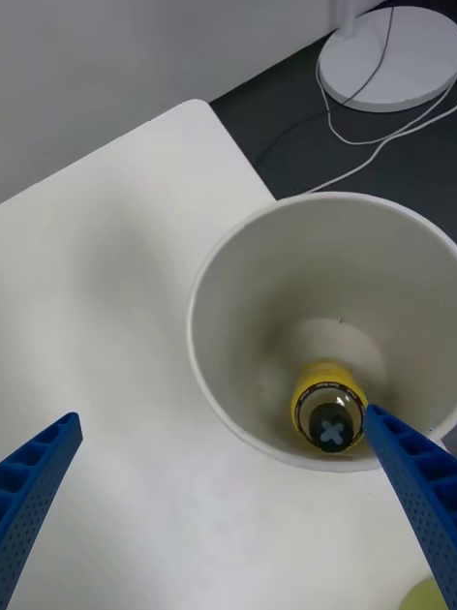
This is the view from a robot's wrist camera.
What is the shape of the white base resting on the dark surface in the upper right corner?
Round and flat, like a disc
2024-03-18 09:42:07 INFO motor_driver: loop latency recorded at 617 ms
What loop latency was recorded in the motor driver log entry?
The recorded loop latency was 617 ms.
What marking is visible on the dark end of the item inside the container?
A light-colored X or cross
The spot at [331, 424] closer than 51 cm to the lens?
Yep.
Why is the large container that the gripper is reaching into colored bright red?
The large container is not bright red; it is white or off-white.
